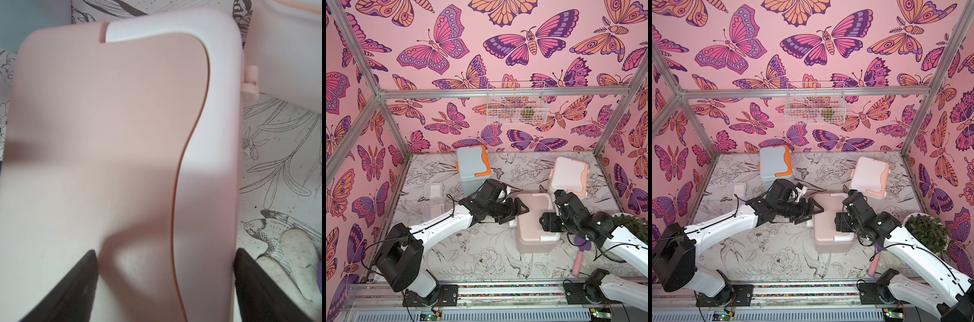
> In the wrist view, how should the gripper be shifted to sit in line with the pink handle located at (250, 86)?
right by 1.7 in, up by 3.0 in
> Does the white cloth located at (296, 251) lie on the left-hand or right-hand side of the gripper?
right
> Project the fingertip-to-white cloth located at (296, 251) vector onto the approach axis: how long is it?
~3.0 in
